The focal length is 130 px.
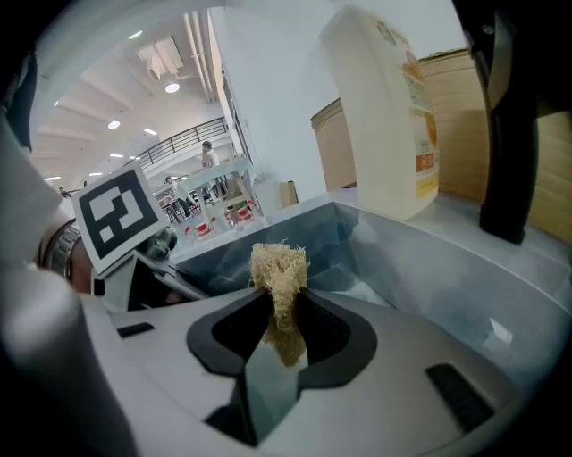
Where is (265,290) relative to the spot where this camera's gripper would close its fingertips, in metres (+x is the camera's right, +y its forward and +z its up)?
(-0.009, -0.007, -0.001)

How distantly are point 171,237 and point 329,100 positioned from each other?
1.534 feet

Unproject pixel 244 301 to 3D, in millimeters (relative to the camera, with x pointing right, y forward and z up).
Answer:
(-27, 79, -52)

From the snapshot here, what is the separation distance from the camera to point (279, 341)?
10.0 cm

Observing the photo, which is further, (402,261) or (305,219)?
(305,219)

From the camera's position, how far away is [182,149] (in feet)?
14.049

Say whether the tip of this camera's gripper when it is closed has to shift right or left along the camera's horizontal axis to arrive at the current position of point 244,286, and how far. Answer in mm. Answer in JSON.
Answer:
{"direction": "left", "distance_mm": 61}

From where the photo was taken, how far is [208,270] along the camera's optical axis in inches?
6.97

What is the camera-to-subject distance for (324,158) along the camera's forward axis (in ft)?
1.363

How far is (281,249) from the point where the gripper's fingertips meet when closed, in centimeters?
3.2

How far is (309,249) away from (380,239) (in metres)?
0.112

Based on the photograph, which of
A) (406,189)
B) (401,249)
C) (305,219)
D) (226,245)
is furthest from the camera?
(305,219)

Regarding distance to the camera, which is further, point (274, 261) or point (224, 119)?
point (224, 119)

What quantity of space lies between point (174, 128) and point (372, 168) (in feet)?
22.611

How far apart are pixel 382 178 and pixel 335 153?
29.6cm

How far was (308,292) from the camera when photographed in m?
0.095

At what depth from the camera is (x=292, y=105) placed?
0.458 m

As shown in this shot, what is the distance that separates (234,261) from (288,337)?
0.125 m

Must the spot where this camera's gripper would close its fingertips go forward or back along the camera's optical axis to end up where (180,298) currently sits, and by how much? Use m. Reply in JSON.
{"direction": "back", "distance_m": 0.022}

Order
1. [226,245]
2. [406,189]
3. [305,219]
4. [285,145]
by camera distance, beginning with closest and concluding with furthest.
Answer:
[406,189] < [226,245] < [305,219] < [285,145]

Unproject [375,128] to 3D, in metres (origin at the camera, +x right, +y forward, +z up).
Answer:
(0.081, 0.093, 0.085)

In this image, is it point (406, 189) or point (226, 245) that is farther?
point (226, 245)

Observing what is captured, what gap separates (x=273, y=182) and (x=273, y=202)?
0.489ft

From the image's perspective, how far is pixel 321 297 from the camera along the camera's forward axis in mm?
85

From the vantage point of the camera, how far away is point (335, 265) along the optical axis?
25.6 cm

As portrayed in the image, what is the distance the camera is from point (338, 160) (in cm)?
35.6

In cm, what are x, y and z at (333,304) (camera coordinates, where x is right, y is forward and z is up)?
(2.9, 7.2, -5.0)
